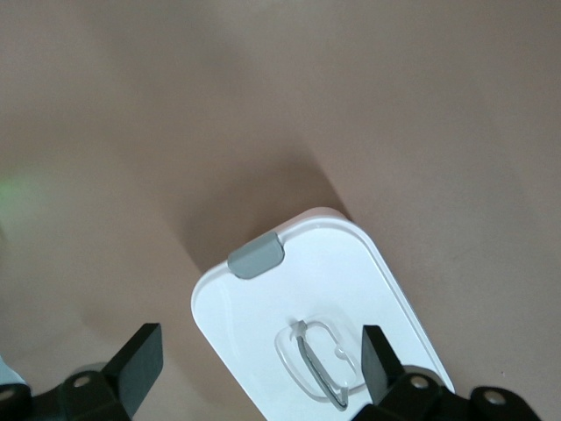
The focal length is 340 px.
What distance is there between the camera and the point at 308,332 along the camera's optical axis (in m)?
0.403

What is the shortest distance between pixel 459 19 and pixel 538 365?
21.63 inches

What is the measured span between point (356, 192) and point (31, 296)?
60.7cm

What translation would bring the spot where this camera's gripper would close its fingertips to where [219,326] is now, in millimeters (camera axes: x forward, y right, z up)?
(246, -67, -74)

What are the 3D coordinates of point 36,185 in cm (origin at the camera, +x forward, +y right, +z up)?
(54.8, -40.2, 4.7)

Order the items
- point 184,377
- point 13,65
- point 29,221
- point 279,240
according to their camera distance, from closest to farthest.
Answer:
point 279,240
point 13,65
point 29,221
point 184,377

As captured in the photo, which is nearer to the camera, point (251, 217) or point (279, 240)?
point (279, 240)

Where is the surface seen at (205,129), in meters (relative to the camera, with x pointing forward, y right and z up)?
(0.495, -0.113, 0.124)

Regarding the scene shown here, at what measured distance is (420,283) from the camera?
0.534 metres

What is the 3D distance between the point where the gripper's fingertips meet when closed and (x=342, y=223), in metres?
0.219

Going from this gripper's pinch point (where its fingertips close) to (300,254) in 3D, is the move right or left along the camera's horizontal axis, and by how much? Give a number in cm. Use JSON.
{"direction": "right", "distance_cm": 2.9}

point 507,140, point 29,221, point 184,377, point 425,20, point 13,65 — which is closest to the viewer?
point 425,20

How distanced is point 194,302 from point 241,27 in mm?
360

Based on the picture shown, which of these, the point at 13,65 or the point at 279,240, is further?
the point at 13,65

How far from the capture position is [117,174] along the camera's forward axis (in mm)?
529

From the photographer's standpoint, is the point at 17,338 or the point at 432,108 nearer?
the point at 432,108

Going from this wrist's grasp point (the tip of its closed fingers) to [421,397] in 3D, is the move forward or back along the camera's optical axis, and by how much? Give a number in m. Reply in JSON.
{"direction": "back", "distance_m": 0.068}

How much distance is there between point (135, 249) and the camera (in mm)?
565

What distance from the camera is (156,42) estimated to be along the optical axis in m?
0.466

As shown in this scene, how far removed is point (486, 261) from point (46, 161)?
0.704 meters

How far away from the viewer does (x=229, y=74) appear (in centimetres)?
46.9

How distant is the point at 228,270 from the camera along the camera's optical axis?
38.6 centimetres

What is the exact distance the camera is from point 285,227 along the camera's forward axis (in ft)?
1.239

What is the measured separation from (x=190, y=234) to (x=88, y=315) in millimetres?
265

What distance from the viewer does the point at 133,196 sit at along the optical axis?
537mm

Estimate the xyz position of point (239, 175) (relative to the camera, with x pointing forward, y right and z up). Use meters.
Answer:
(0.511, -0.065, 0.058)

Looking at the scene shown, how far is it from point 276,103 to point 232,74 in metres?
0.072
